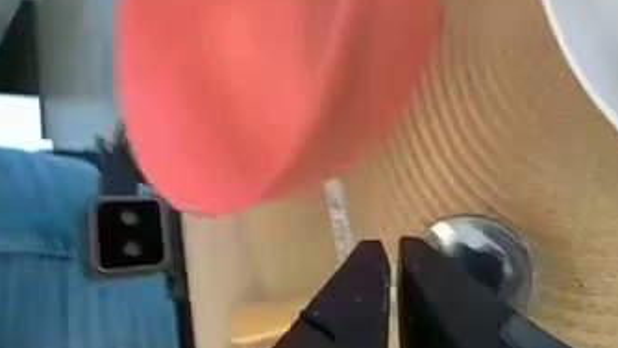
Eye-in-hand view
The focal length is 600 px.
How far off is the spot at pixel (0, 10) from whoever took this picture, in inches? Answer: 125.2 inches.
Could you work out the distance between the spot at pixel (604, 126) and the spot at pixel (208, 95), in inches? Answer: 6.4 inches.
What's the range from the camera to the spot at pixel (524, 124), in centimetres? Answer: 18.7 centimetres.
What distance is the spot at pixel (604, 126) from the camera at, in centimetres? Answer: 16.7 centimetres.
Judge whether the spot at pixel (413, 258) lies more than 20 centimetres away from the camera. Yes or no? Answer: No.
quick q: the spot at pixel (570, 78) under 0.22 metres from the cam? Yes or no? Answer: Yes.
